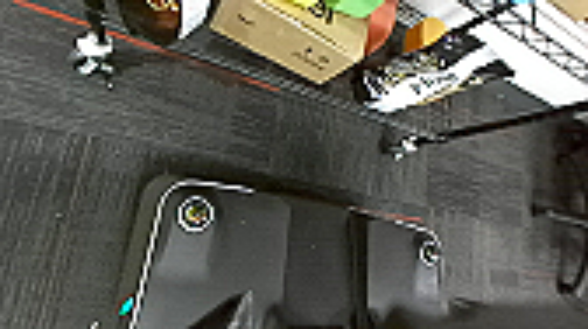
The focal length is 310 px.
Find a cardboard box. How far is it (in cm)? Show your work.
Position in the image: (309, 40)
Endpoints: (215, 21), (362, 56)
Span in pixels = sqrt((362 - 215)^2 + (56 - 21)^2) = 151 px
True span ≈ 27.9 cm
Distance from the camera = focal length * true span / span in pixels = 310 * 27.9 / 151 = 57.3 cm
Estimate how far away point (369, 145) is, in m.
1.060
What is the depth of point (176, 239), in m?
0.476
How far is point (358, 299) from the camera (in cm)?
63.0
